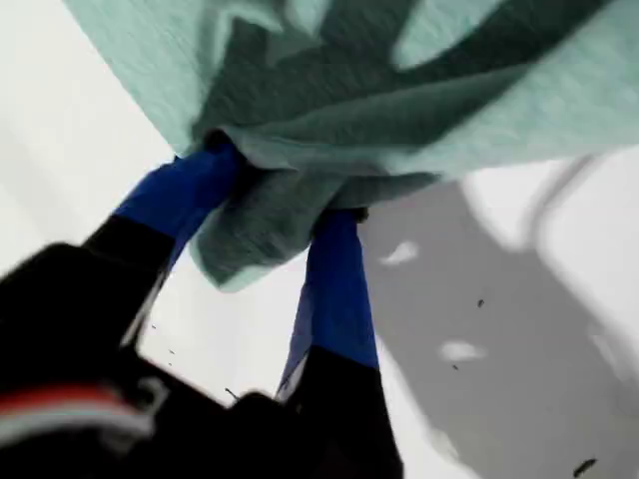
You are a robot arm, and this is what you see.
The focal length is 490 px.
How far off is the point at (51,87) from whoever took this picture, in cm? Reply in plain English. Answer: The distance from the camera to the point at (51,87) is 18.9 centimeters.
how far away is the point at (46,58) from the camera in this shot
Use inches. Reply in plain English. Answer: Along the camera's viewing axis, the point at (46,58) is 7.2 inches out.
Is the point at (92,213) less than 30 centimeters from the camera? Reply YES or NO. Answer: YES
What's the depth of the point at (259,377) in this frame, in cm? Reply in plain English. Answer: The distance between the lens and the point at (259,377) is 21.5 centimeters.
